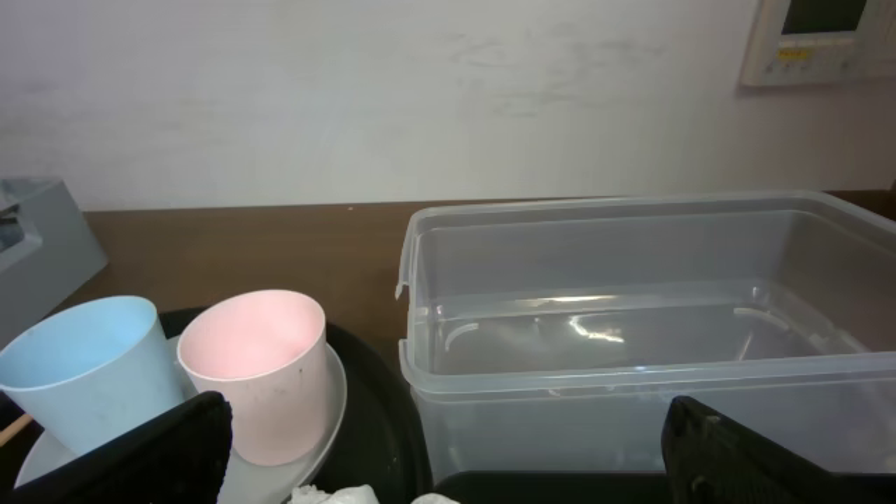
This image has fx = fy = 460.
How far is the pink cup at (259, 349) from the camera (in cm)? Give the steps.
Real size ≈ 10.2 cm
Endpoints: (228, 300), (317, 440)
Size in pixels = √((317 - 228)² + (440 - 300)²) = 166 px
Depth = focal length × real size / size in pixels = 460 × 10.2 / 166 = 28.3 cm
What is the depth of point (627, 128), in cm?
58.1
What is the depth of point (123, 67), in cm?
55.9
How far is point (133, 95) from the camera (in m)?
0.574
